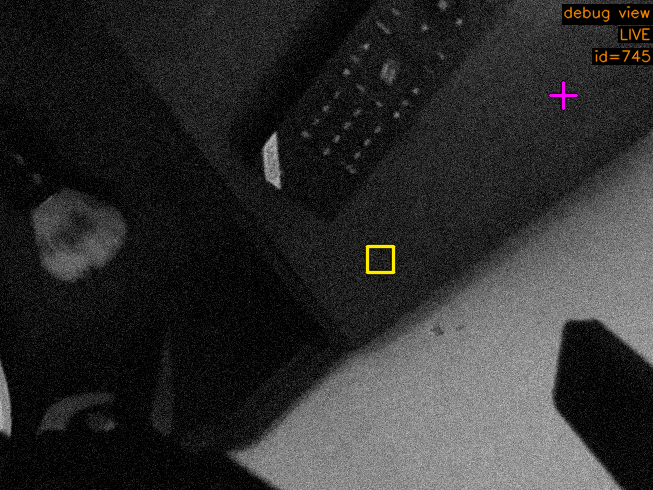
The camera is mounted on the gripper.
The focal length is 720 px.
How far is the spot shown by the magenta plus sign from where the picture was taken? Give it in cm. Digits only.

41

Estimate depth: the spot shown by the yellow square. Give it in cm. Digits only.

41

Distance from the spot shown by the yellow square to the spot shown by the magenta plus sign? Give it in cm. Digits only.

13

